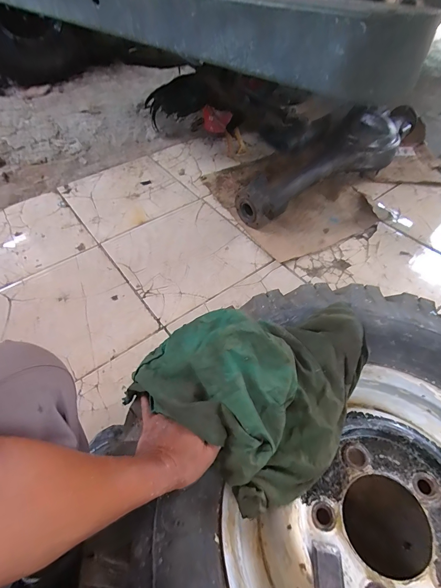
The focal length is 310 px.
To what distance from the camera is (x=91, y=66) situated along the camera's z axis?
1954 mm

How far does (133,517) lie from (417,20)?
0.73m

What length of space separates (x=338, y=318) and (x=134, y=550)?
1.414 ft

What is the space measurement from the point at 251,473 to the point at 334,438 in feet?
0.45

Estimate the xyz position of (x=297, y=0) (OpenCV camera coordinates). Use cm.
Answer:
(11.0, -42.0, 44.0)

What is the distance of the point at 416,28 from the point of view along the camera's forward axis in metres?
0.40

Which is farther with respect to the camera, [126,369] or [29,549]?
[126,369]

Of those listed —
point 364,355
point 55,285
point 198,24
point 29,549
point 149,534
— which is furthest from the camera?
point 55,285

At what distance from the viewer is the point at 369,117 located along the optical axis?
1158 mm

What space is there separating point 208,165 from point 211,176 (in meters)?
0.07

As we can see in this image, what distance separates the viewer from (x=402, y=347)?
0.53m

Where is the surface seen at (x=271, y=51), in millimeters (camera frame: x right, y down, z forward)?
(84, -396, 503)

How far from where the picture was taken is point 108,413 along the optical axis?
0.66 meters

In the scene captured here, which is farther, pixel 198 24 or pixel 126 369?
pixel 126 369

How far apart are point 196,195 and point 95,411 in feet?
2.64

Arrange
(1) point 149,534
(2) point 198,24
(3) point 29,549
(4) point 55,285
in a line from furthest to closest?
1. (4) point 55,285
2. (2) point 198,24
3. (1) point 149,534
4. (3) point 29,549

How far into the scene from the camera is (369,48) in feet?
1.34

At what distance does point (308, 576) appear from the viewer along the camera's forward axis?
0.37m

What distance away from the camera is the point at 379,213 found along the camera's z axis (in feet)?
3.43

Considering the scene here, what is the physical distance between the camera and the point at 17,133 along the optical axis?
4.929ft

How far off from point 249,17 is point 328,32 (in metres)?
0.15

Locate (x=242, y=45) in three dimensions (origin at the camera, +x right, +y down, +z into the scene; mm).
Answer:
(39, -431, 533)
